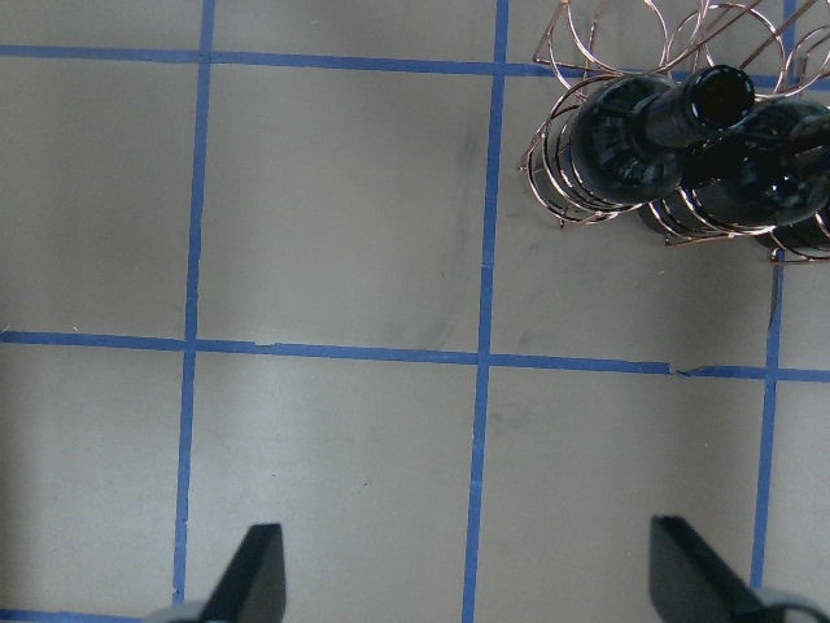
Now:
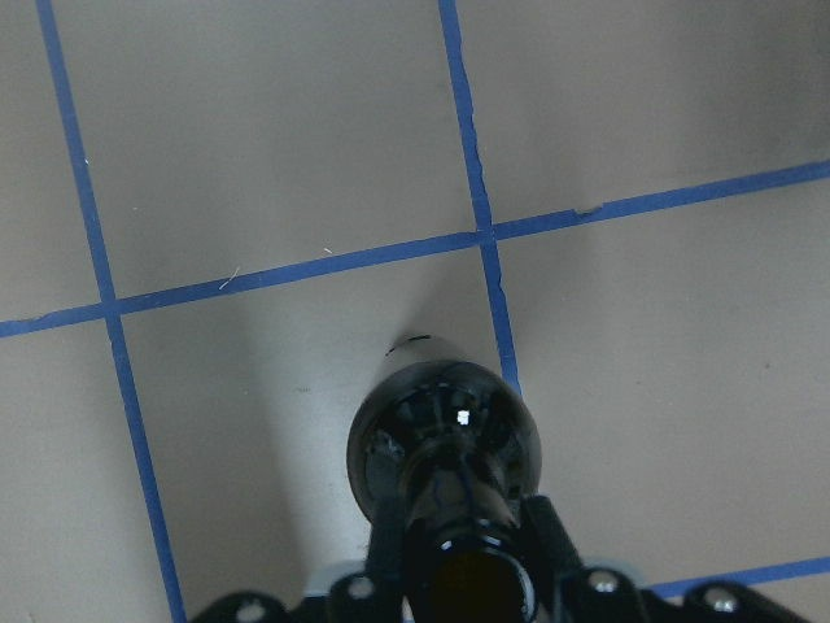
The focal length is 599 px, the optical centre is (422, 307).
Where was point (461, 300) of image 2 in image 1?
[161, 386]
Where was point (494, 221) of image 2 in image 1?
[197, 337]
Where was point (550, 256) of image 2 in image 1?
[230, 370]
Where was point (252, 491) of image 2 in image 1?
out of view
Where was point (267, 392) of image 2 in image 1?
[9, 419]
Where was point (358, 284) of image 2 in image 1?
[91, 358]
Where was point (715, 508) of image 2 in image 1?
[308, 577]
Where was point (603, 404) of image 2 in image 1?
[245, 484]
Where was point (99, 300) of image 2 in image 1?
out of view
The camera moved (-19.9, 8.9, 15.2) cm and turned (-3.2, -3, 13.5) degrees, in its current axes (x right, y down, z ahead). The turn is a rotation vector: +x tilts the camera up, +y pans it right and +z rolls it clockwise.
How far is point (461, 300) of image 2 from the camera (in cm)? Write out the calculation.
In image 1: (161, 386)
Lens distortion: small
With the camera's turn undone = (161, 386) rotated by (3.2, 3, -13.5) degrees = (220, 405)
Parallax in x = 220 - 461 = -241 px
Pixels from centre = 220 - 422 = -202 px
Depth = (focal length · move right - pixels from centre · move ahead) / parallax = (599 · (-19.9) - (-202) · 15.2) / (-241) = (-11920.1 - (-3070.4)) / (-241) = -8849.7 / (-241) = 36.7 cm
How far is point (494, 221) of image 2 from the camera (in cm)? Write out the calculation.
In image 1: (197, 337)
Lens distortion: small
With the camera's turn undone = (197, 337) rotated by (3.2, 3, -13.5) degrees = (242, 351)
Parallax in x = 242 - 494 = -252 px
Pixels from centre = 242 - 422 = -180 px
Depth = (focal length · move right - pixels from centre · move ahead) / parallax = (599 · (-19.9) - (-180) · 15.2) / (-252) = (-11920.1 - (-2736)) / (-252) = -9184.1 / (-252) = 36.4 cm
